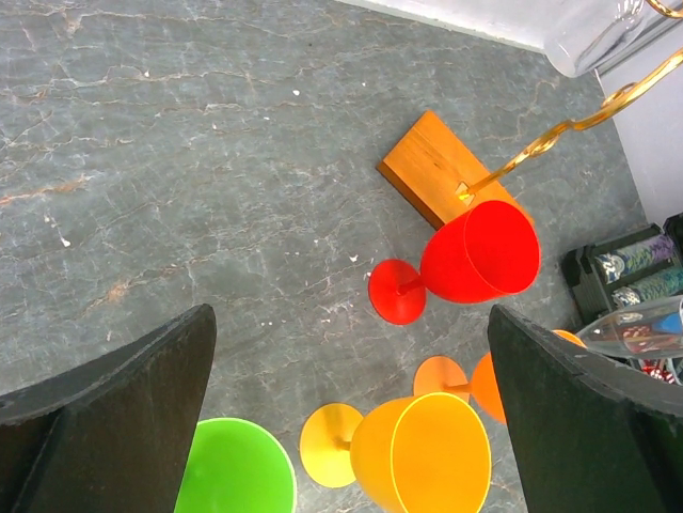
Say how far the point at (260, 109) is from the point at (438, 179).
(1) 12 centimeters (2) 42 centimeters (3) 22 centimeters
(3) 22 centimeters
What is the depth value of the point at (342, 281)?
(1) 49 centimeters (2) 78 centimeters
(1) 49 centimeters
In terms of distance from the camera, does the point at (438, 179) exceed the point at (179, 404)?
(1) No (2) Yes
(2) Yes
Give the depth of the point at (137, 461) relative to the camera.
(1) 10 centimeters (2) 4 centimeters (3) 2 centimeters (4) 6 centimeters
(1) 10 centimeters
